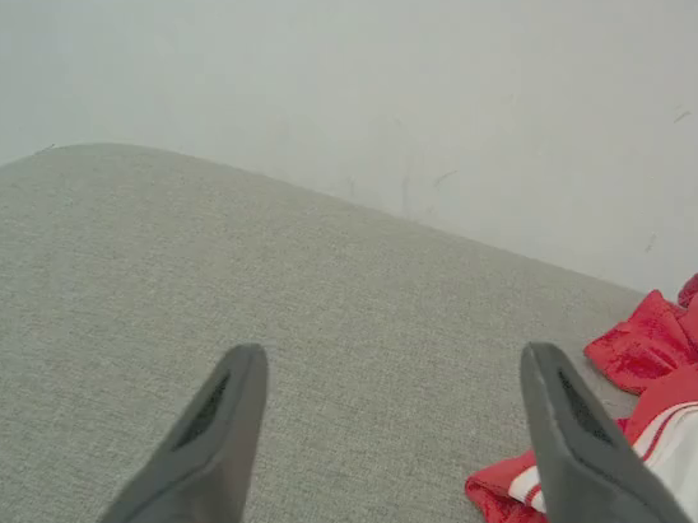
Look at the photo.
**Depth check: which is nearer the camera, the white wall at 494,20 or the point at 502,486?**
The point at 502,486.

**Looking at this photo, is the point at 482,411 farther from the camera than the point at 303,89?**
No.

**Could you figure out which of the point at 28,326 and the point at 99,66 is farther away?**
The point at 99,66.

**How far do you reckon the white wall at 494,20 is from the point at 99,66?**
Approximately 17.0 in.

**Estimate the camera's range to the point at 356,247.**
Approximately 17.7 in.

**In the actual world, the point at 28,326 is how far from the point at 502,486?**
Approximately 9.4 in.

